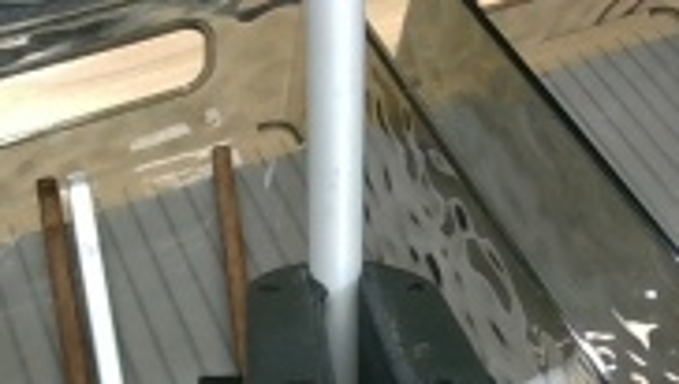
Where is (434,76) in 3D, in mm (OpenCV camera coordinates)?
(31, -38, 281)

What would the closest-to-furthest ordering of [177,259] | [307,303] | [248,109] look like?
[307,303]
[177,259]
[248,109]

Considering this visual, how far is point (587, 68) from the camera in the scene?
35.0 centimetres

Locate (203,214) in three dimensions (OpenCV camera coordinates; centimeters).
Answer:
(-4.8, 0.8, 28.1)

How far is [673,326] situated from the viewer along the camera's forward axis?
212mm

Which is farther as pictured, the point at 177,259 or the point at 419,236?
the point at 177,259

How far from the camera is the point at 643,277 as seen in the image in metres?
0.217

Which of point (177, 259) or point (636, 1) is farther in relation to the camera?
point (636, 1)

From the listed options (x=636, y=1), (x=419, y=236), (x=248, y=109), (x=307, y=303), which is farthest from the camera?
(x=636, y=1)

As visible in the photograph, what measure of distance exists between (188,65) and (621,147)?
171 mm

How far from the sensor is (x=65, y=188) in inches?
10.89

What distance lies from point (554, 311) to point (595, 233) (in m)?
0.043

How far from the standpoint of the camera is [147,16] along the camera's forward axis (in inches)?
9.56

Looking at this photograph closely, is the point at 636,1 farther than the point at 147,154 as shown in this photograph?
Yes

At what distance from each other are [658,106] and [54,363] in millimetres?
254

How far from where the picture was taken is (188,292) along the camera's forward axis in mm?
262

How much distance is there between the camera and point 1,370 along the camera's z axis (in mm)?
237

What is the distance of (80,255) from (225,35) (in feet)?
0.283

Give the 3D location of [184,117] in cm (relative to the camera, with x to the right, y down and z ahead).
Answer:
(-5.4, -2.6, 28.3)

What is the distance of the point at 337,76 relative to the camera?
0.302ft

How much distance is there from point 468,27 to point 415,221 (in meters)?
0.061

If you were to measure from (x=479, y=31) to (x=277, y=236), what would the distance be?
0.306 feet

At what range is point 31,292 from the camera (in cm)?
25.5
